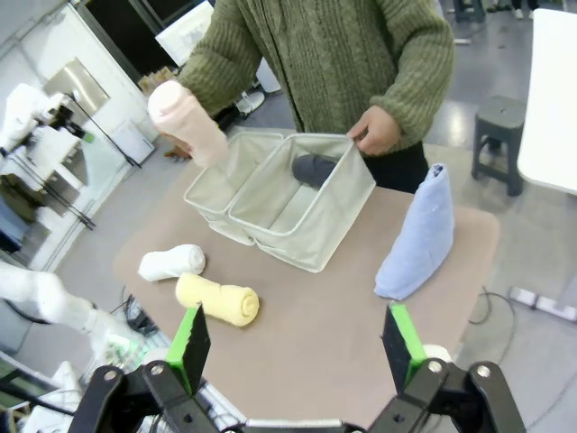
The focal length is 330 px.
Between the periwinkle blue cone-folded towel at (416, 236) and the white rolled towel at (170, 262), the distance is 64.0 centimetres.
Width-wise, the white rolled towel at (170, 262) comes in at 7.9 centimetres.
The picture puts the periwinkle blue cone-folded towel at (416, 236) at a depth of 52.5 centimetres.
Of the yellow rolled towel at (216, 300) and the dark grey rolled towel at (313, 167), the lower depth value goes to the yellow rolled towel.
